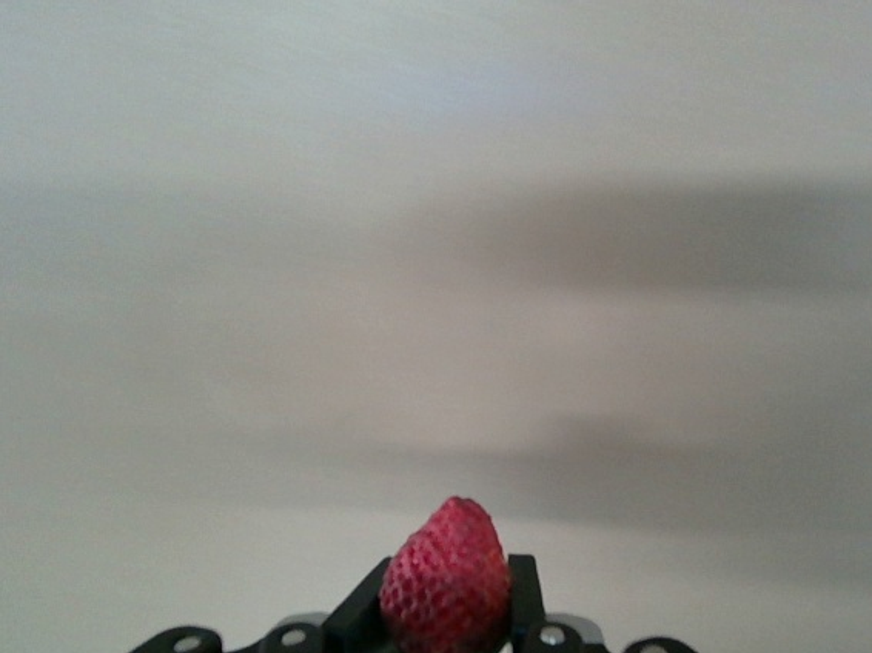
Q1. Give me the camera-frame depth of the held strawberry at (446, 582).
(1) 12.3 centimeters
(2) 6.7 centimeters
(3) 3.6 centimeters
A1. (1) 12.3 centimeters

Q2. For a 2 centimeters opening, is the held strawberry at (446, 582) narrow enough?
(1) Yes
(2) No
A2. (2) No

